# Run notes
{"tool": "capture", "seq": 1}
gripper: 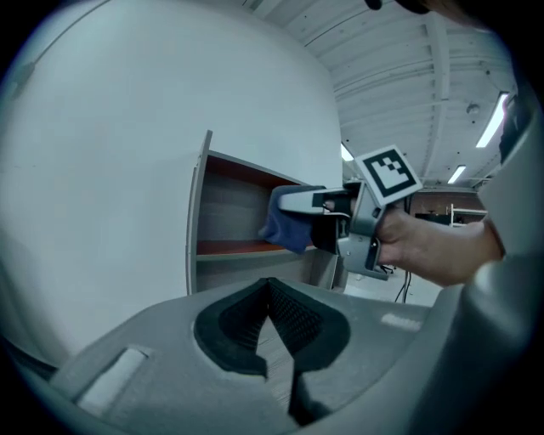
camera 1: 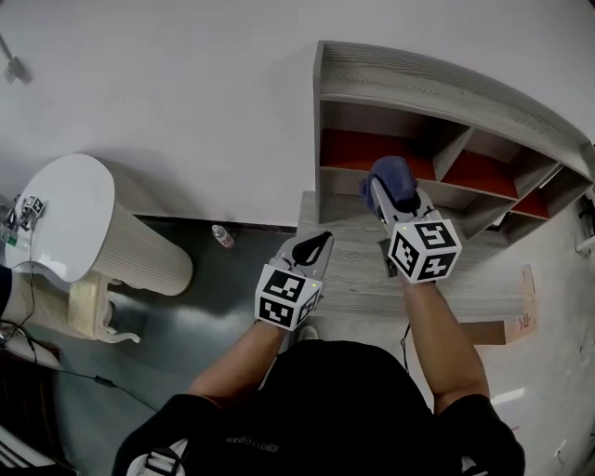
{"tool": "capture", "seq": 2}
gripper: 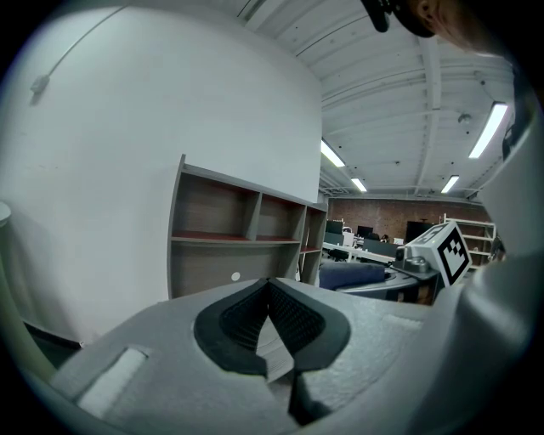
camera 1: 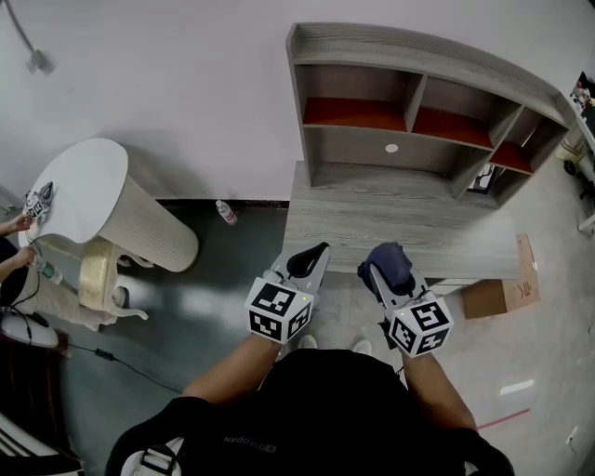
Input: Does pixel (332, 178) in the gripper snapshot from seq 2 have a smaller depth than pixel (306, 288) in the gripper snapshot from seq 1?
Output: No.
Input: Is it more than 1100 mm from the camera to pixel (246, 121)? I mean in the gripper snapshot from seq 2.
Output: No.
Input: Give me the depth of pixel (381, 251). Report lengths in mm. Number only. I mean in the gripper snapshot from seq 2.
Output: 2038
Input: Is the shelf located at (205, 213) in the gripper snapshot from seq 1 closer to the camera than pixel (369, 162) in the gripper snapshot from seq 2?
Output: Yes.
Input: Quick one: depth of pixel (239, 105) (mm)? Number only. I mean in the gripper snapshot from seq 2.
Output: 567
